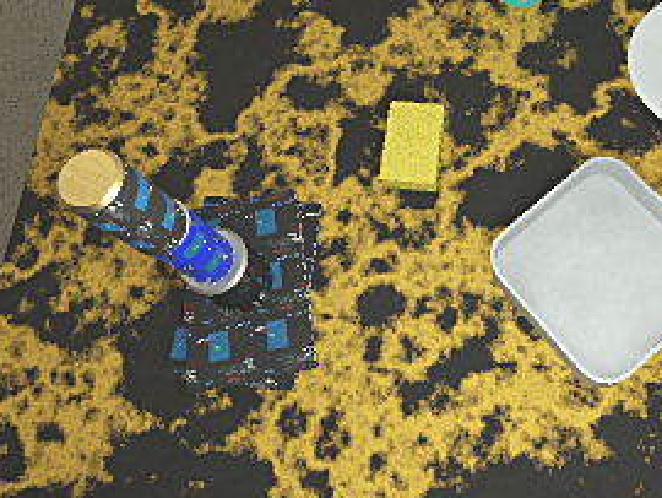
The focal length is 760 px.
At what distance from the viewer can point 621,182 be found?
89.5 centimetres

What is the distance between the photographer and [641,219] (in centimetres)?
88.4

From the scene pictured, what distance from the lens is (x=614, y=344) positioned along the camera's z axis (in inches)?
33.73

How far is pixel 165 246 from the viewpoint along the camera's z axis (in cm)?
69.0

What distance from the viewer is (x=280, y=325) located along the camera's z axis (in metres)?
0.924

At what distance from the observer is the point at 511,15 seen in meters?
0.991

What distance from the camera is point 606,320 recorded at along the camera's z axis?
865mm

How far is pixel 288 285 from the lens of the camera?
93.4 cm

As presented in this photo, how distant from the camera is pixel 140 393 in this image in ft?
3.162
